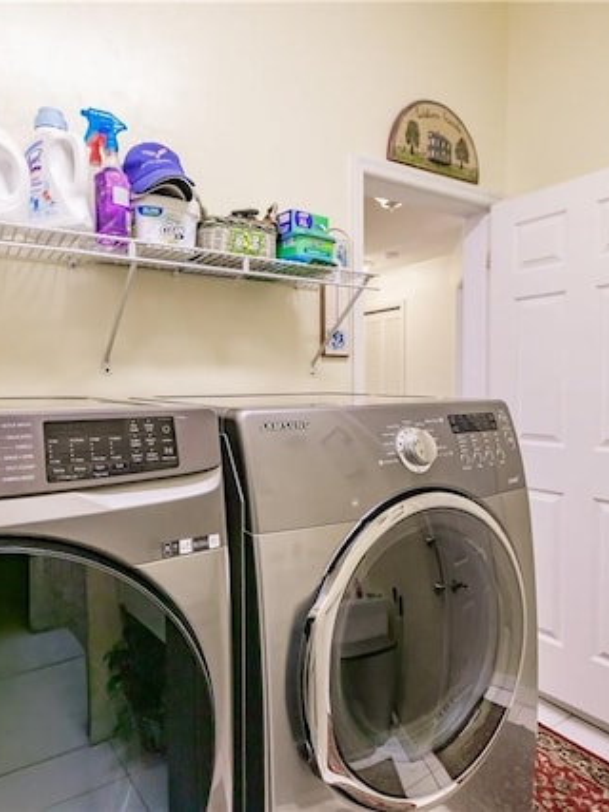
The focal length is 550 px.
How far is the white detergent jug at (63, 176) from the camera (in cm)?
110.4
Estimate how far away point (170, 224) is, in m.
1.224
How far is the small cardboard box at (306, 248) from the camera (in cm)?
142.5
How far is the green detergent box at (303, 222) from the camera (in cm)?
143.2
